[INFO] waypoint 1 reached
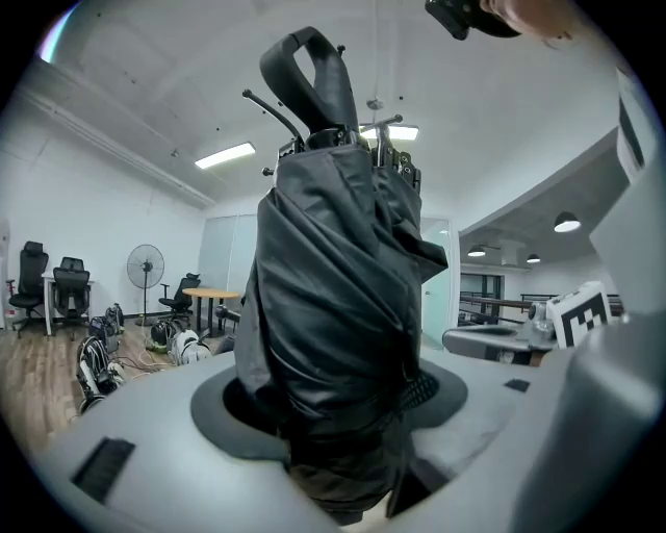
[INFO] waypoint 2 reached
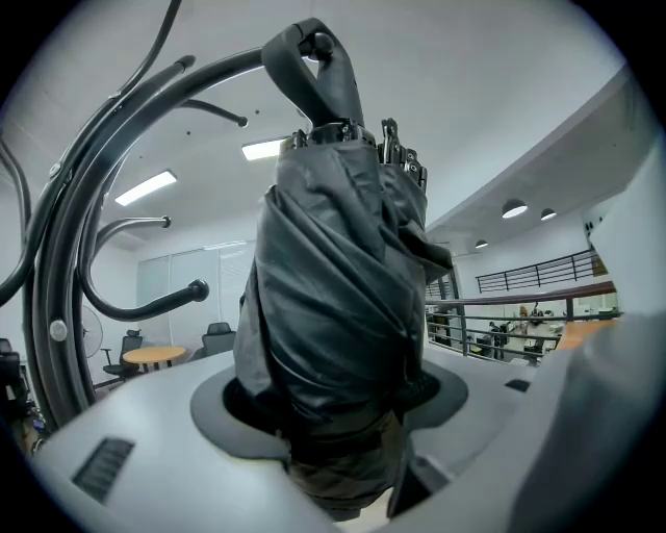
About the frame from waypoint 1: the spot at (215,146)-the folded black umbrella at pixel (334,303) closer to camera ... folded black umbrella at pixel (334,303)
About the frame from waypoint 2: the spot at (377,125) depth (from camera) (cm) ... 194.9
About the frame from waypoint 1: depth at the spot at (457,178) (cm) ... 240.7
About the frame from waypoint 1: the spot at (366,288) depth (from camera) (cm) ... 7.3
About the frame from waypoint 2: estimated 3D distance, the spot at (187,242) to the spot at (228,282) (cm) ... 123.4
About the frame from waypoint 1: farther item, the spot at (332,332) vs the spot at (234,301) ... spot at (234,301)
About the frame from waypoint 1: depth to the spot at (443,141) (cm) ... 198.7
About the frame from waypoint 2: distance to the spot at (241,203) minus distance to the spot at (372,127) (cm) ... 63.4
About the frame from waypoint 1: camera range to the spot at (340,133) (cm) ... 8.7
